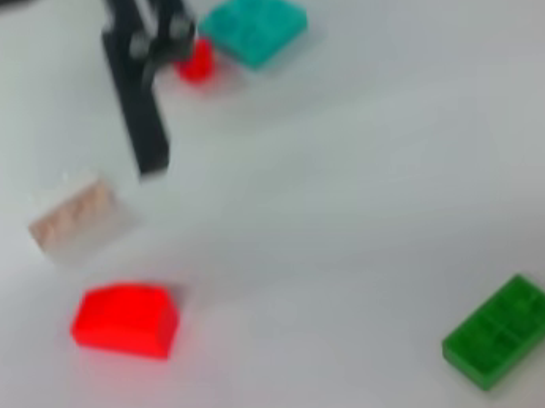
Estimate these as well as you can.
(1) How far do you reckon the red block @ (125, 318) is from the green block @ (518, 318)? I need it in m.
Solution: Approximately 0.115 meters.
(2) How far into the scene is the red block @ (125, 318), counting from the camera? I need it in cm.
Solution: Approximately 29.7 centimeters.
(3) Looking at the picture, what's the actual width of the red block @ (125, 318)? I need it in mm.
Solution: Approximately 21 millimeters.
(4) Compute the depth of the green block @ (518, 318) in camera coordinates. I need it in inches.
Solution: Approximately 10.7 inches.
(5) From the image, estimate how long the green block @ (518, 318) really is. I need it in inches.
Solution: Approximately 1.3 inches.
